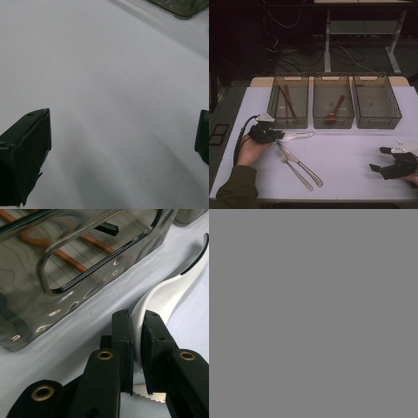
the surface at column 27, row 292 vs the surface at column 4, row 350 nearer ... the surface at column 27, row 292
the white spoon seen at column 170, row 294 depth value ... 12.8 centimetres
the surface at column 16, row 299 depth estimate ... 8.3 centimetres
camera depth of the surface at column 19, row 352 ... 11.9 centimetres
